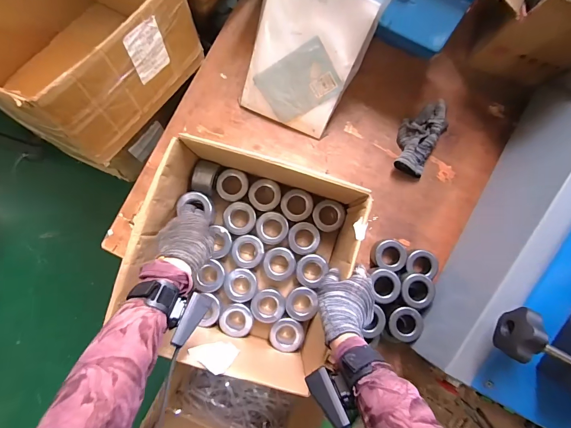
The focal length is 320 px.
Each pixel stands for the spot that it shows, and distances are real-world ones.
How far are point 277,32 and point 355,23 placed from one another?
0.132m

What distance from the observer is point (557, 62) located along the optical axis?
1.845 ft

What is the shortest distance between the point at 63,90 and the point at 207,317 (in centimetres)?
42.4

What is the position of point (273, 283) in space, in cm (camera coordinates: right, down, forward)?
(-2.3, 13.6, 62.9)

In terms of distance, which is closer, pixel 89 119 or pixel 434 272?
pixel 89 119

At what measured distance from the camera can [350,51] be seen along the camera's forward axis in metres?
0.557

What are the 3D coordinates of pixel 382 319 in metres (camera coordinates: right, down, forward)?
(0.172, 0.187, 0.574)

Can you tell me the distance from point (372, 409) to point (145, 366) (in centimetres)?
24.5

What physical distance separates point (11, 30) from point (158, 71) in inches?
12.34

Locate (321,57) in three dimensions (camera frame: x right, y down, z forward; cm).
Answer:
(6.2, -27.3, 56.4)

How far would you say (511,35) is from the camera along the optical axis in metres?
0.531

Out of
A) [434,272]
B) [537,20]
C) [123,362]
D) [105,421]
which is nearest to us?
[105,421]

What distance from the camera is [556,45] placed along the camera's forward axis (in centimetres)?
52.3

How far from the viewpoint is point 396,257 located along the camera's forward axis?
2.086 feet

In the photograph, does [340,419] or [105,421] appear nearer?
[105,421]

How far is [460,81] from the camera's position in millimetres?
665

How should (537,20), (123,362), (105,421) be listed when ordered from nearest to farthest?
(105,421) → (123,362) → (537,20)

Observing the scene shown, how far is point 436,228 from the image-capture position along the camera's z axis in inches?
25.69

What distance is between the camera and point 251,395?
2.664 feet

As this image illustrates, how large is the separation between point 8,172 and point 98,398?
1.482 m

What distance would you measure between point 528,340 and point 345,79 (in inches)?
18.71

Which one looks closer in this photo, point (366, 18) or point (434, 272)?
point (366, 18)

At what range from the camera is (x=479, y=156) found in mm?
660
